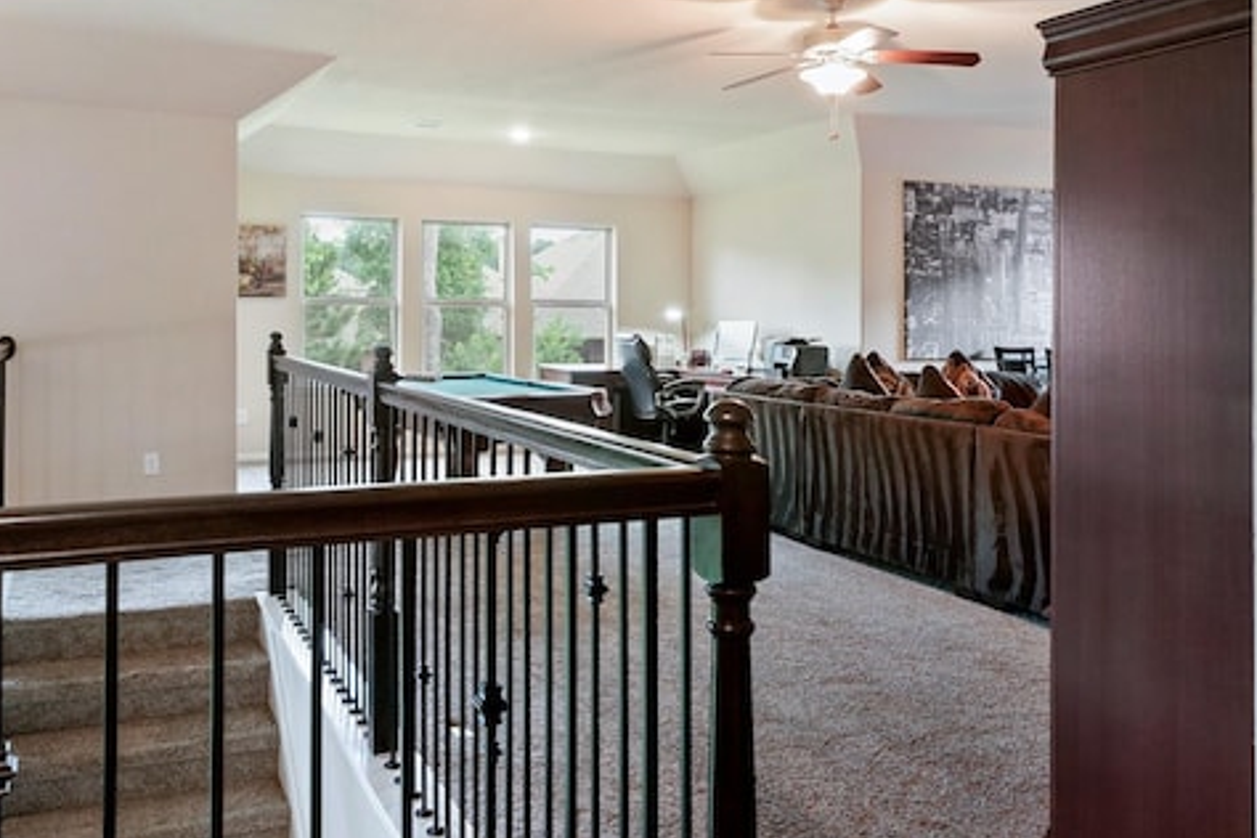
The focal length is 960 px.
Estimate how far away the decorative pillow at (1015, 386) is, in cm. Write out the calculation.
Endpoints: (982, 373), (1040, 388)
Real span ~ 40.6 cm
Span in pixels = sqrt((1040 - 982)**2 + (388 - 373)**2) = 60 px
Distance = focal length * real span / span in pixels = 960 * 40.6 / 60 = 649.6 cm
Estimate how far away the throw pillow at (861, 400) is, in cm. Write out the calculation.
Endpoints: (821, 396), (892, 404)
Real span ~ 36.0 cm
Span in pixels = sqrt((892 - 821)**2 + (404 - 396)**2) = 71 px
Distance = focal length * real span / span in pixels = 960 * 36.0 / 71 = 486.8 cm
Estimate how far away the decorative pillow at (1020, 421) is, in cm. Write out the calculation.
Endpoints: (996, 418), (1051, 425)
Real span ~ 23.0 cm
Span in pixels = sqrt((1051 - 996)**2 + (425 - 418)**2) = 55 px
Distance = focal length * real span / span in pixels = 960 * 23.0 / 55 = 401.5 cm
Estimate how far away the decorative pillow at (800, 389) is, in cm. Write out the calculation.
Endpoints: (776, 390), (830, 391)
Real span ~ 29.2 cm
Span in pixels = sqrt((830 - 776)**2 + (391 - 390)**2) = 54 px
Distance = focal length * real span / span in pixels = 960 * 29.2 / 54 = 519.1 cm
